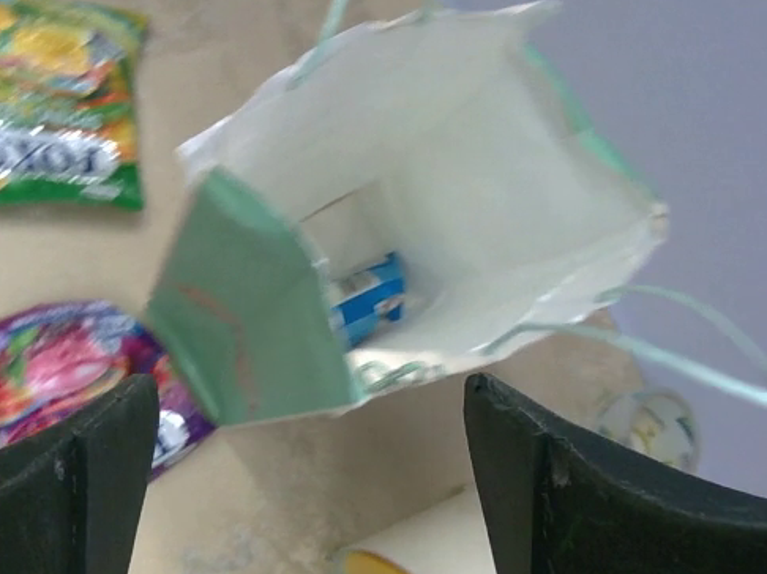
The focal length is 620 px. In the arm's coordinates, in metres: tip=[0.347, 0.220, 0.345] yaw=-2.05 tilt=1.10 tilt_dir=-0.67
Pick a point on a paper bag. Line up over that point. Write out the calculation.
Paper bag: at (494, 201)
Where the gripper would land: (159, 415)
Error right in the picture ~ 0.188 m
Error up in the picture ~ 0.133 m
Picture right, in the arm's axes = (cos(yaw), sin(yaw)) = (cos(-2.05), sin(-2.05)) = (-0.461, -0.887)
Picture up, in the arm's axes = (-sin(yaw), cos(yaw)) = (0.887, -0.461)
Move = error right * picture right + error up * picture up = 0.188 * (-0.461, -0.887) + 0.133 * (0.887, -0.461) = (0.031, -0.228) m
New position = tip + move = (0.347, 0.220) + (0.031, -0.228) = (0.378, -0.008) m
Distance to move = sqrt(0.031**2 + (-0.228)**2) = 0.230 m
Lined up to begin with (within 0.02 m)? 0.230 >= 0.02, so no
